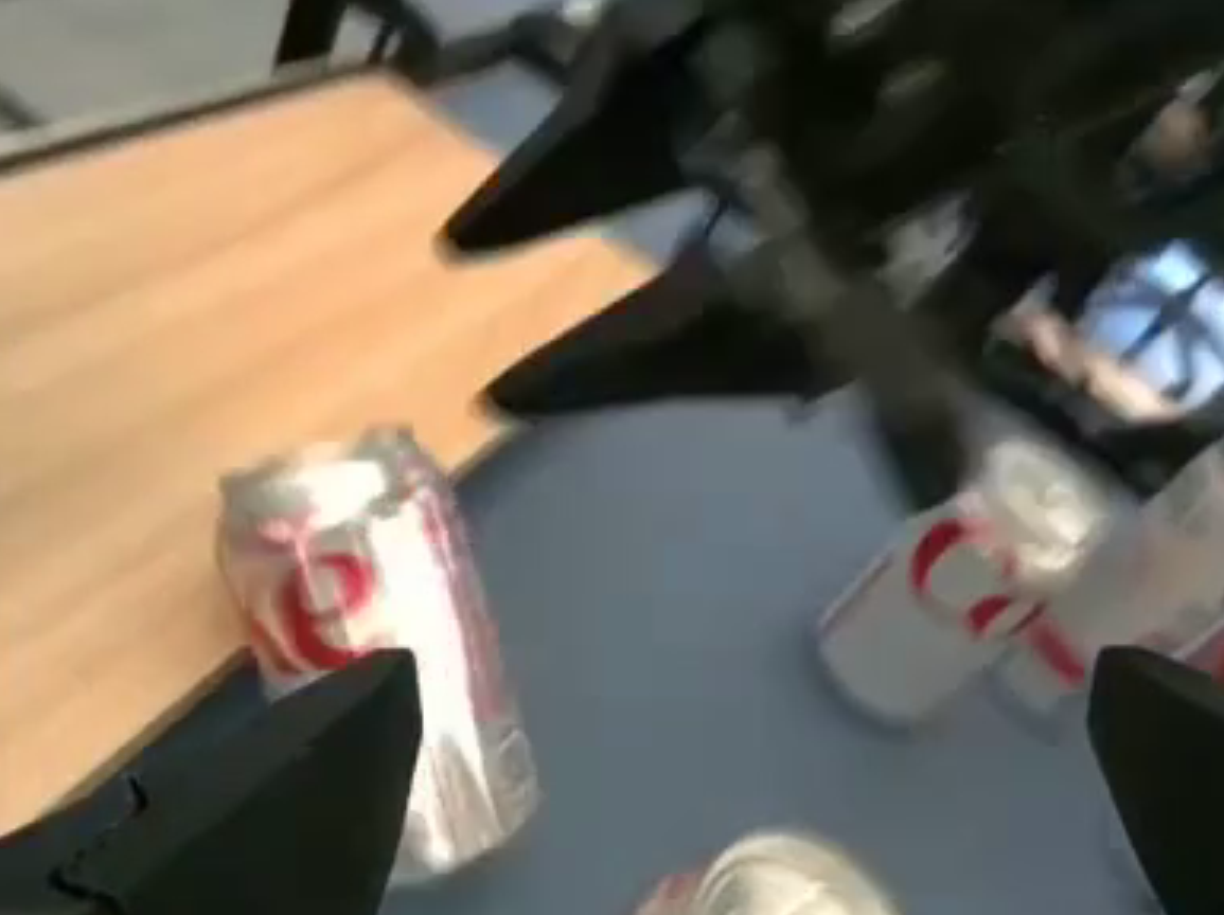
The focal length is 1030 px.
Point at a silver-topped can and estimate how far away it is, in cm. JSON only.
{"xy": [993, 551], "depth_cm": 39.5}
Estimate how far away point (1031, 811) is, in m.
0.466
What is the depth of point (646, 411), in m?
0.535
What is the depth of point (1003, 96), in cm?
22.4
